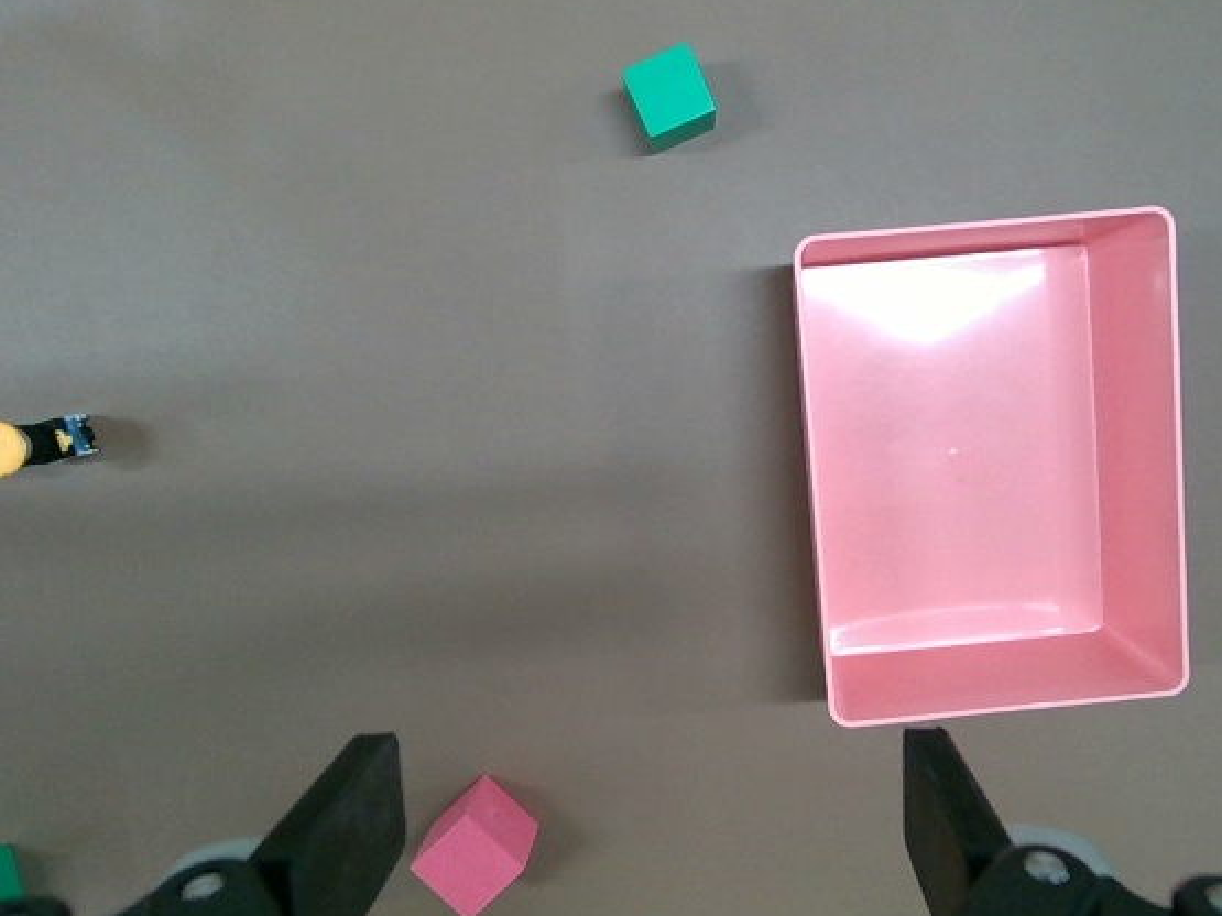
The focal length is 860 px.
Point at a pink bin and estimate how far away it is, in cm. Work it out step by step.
Location: (991, 364)
Edge pixels: (811, 482), (1180, 451)
Size in pixels = sqrt((1180 - 811)^2 + (482 - 451)^2) = 370 px
Real size: about 25.0 cm
Depth = focal length * real size / size in pixels = 860 * 25.0 / 370 = 58.1 cm
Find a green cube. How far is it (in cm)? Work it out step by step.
Location: (668, 89)
Edge pixels: (638, 110), (705, 83)
Size in pixels = sqrt((705 - 638)^2 + (110 - 83)^2) = 72 px
Real size: about 4.8 cm
Depth = focal length * real size / size in pixels = 860 * 4.8 / 72 = 57.3 cm
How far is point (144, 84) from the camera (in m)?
0.60
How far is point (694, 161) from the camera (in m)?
0.62
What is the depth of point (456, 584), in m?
0.65
